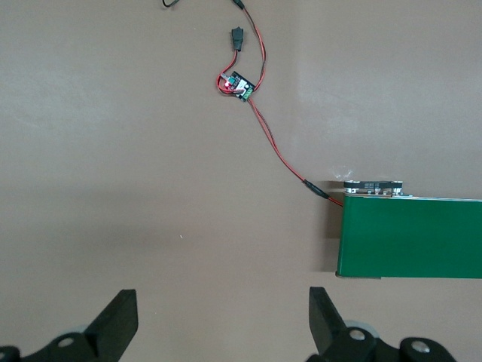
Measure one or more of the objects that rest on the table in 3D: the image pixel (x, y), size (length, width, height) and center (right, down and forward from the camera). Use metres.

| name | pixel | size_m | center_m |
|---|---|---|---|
| small circuit board | [392, 188] | [0.126, 0.026, 0.065] | [0.244, 0.012, 0.548] |

